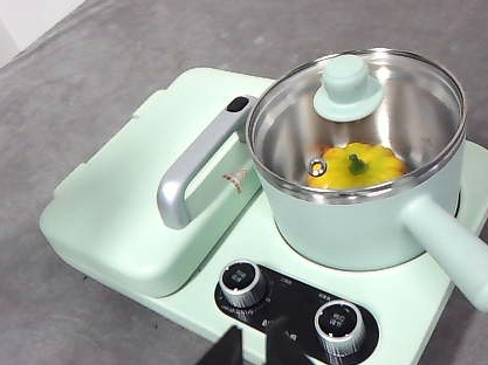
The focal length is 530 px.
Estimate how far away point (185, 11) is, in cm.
87.0
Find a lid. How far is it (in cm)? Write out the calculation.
Location: (394, 100)
Edge pixels: (251, 146), (465, 104)
Span in pixels = sqrt((465 - 251)**2 + (146 - 104)**2) = 218 px
True span ~ 15.4 cm
Distance from the camera = focal length * true span / span in pixels = 530 * 15.4 / 218 = 37.4 cm
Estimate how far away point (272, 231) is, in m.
0.452
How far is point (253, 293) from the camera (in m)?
0.397
